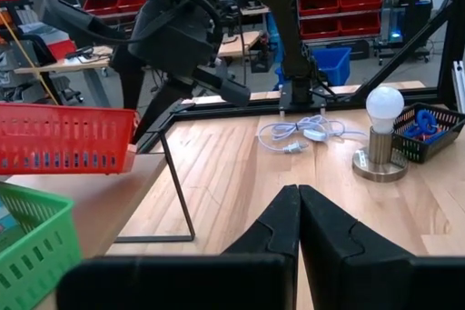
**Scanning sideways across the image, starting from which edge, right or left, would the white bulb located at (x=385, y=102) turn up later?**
left

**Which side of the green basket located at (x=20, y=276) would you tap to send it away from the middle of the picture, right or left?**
right

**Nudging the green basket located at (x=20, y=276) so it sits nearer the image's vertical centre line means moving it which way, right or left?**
right

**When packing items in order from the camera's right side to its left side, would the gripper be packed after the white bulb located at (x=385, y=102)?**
yes

